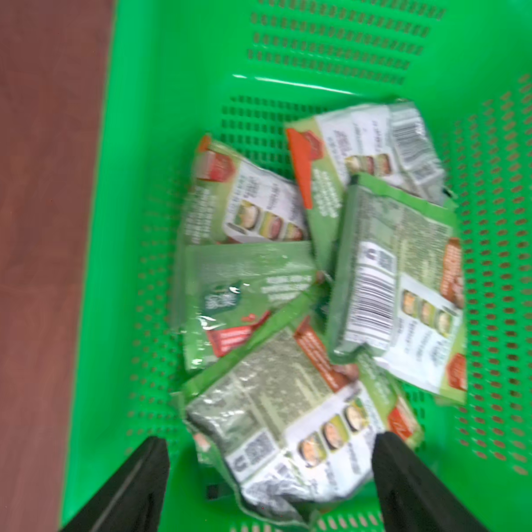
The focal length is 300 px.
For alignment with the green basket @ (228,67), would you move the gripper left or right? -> Confirmed: left.
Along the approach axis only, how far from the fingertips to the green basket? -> Approximately 209 mm.
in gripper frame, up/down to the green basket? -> Moving 116 mm up aligns it.
